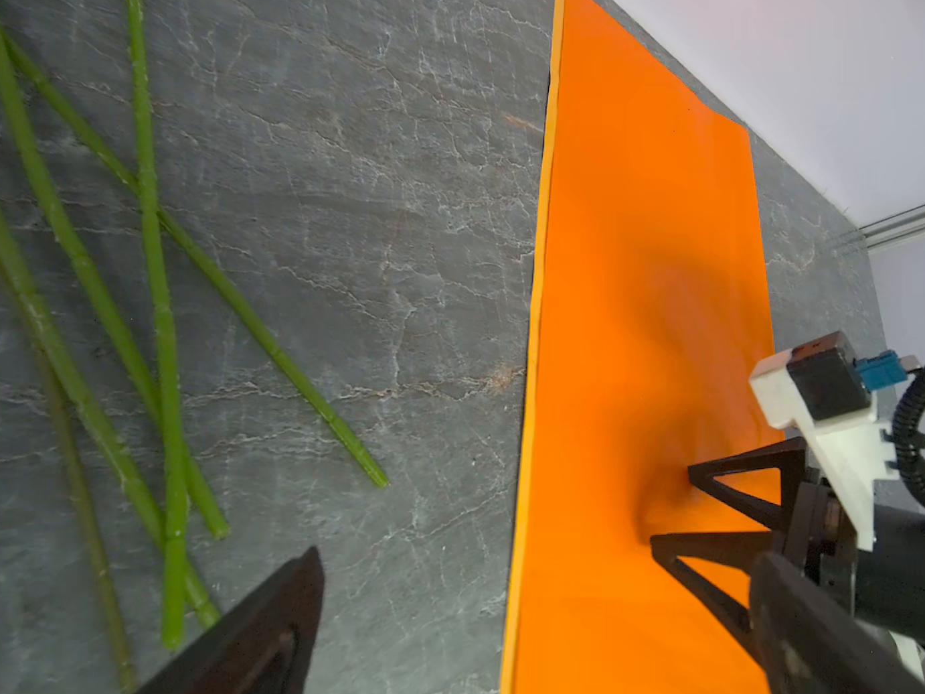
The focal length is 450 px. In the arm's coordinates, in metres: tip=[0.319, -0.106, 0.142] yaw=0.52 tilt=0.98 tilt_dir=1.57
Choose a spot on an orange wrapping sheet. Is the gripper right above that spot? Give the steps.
Orange wrapping sheet: pixel (652, 307)
Where the gripper would land: (337, 546)
Error right in the image ≈ 0.216 m
Error up in the image ≈ 0.148 m
Image right, in the arm's axes = (cos(yaw), sin(yaw)) = (cos(0.52), sin(0.52)) = (0.868, 0.497)
Image up, in the arm's axes = (-sin(yaw), cos(yaw)) = (-0.497, 0.868)
Move = error right × image right + error up × image up = 0.216 × (0.868, 0.497) + 0.148 × (-0.497, 0.868) = (0.114, 0.236) m
New position = tip + move = (0.319, -0.106) + (0.114, 0.236) = (0.433, 0.130) m
Length of the move = √(0.114² + 0.236²) = 0.262 m
Lined up (within 0.02 m)? 0.262 ≥ 0.02, so no
